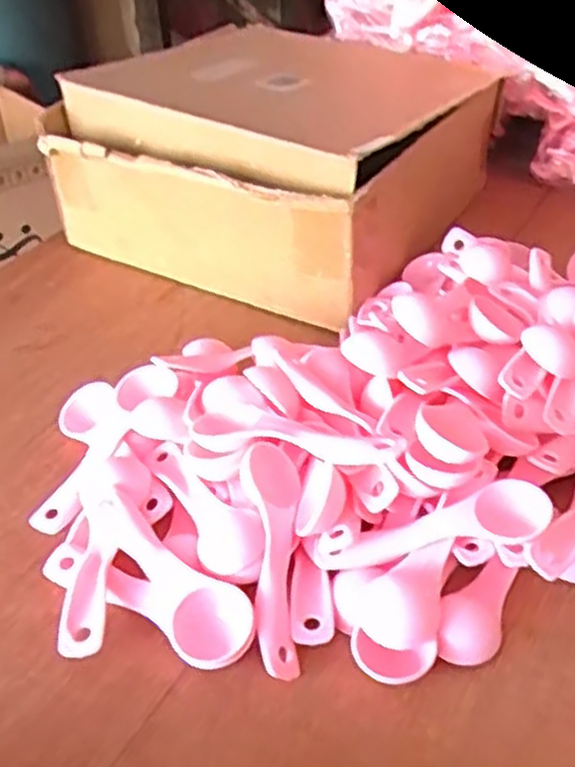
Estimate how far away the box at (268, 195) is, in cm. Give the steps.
Edges: (41, 116), (475, 195)
Physical span across the view ≈ 37.1 cm
Span in the image = sqrt((475 - 41)^2 + (195 - 116)^2) = 441 px
Focal length ≈ 780 px
Distance = focal length * physical span / span in the image = 780 * 37.1 / 441 = 65.6 cm
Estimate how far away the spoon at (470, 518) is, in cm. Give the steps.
Edges: (317, 550), (553, 515)
Physical span across the view ≈ 11.7 cm
Span in the image = sqrt((553 - 317)^2 + (550 - 515)^2) = 239 px
Distance = focal length * physical span / span in the image = 780 * 11.7 / 239 = 38.2 cm
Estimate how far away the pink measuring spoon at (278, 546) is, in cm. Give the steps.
Edges: (266, 443), (291, 680)
Physical span across the view ≈ 11.5 cm
Span in the image = sqrt((291 - 266)^2 + (680 - 443)^2) = 238 px
Distance = focal length * physical span / span in the image = 780 * 11.5 / 238 = 37.7 cm
